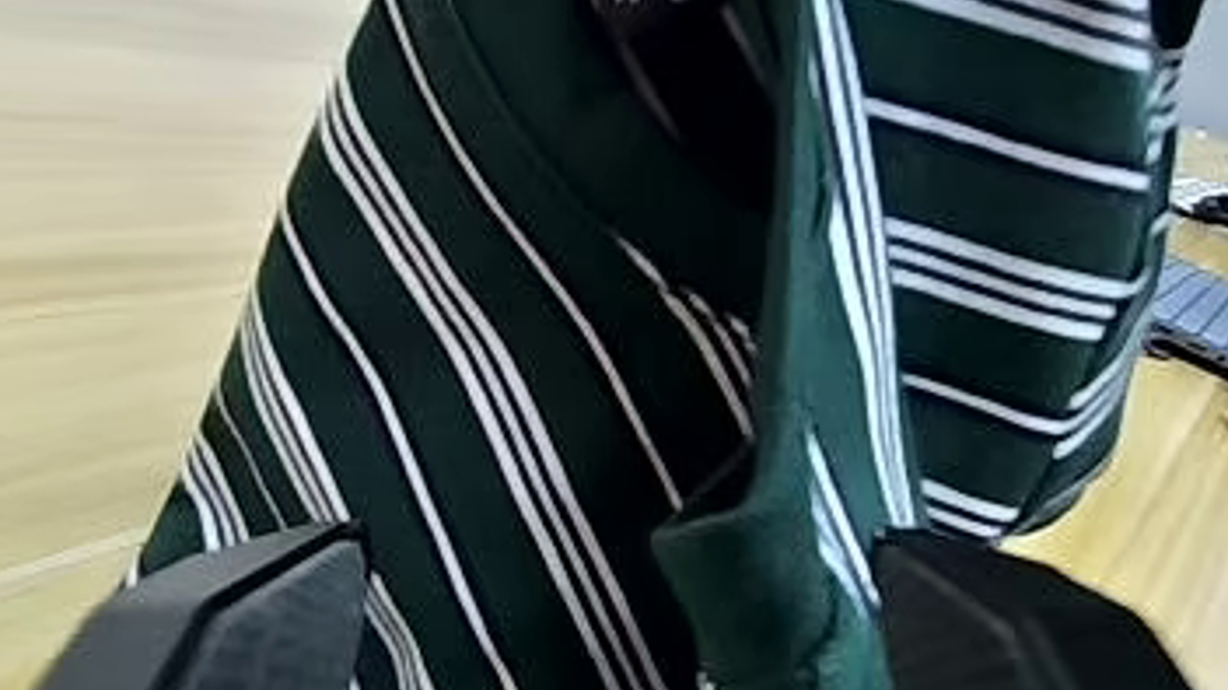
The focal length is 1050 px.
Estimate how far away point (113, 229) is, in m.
0.353
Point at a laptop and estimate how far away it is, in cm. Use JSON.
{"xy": [1215, 323], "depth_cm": 67.4}
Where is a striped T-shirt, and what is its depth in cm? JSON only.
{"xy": [757, 26], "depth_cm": 12.2}
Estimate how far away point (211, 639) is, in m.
0.070
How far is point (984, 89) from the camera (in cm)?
13.2
